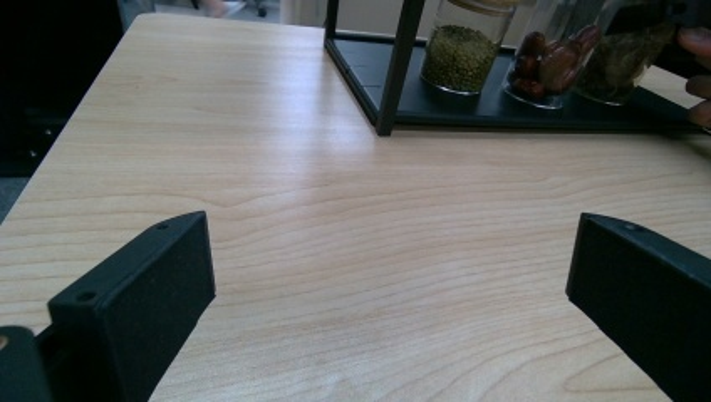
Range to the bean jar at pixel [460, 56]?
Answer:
0.319 m.
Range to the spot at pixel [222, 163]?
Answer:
0.213 m.
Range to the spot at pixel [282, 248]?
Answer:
0.170 m.
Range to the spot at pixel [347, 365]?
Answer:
0.131 m.
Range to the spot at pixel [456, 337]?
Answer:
0.148 m.
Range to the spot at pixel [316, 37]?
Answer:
0.432 m.
